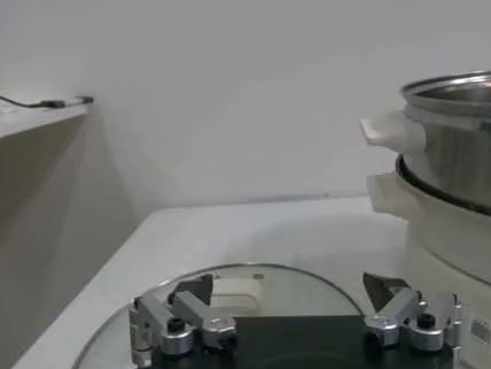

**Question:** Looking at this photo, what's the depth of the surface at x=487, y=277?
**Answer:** Approx. 0.261 meters

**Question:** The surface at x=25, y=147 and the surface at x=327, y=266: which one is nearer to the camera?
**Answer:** The surface at x=327, y=266

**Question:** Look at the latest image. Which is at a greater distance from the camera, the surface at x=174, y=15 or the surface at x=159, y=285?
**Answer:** The surface at x=174, y=15

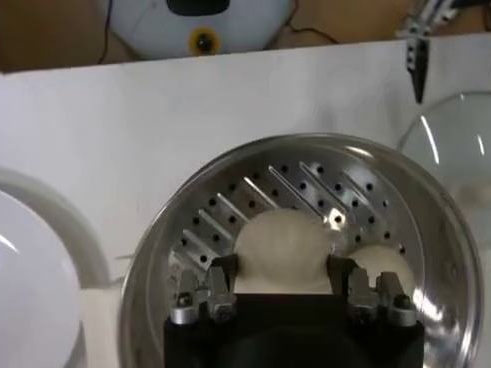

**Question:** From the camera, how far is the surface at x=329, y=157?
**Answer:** Approx. 0.298 meters

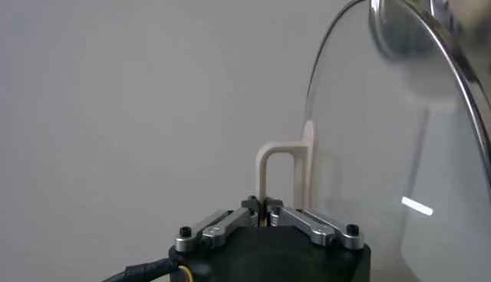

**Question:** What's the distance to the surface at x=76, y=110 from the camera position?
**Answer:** Approx. 0.585 meters

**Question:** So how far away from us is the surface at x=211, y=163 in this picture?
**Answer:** Approx. 0.598 meters

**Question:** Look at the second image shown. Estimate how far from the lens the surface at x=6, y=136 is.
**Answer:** Approx. 0.421 meters

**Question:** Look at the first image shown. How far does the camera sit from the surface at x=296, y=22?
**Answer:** Approx. 0.604 meters

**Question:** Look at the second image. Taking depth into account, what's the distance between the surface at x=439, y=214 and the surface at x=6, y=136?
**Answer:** Approx. 0.493 meters

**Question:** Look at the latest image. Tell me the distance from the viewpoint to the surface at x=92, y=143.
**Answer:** Approx. 0.600 meters

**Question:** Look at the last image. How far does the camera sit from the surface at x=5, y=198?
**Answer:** Approx. 0.628 meters

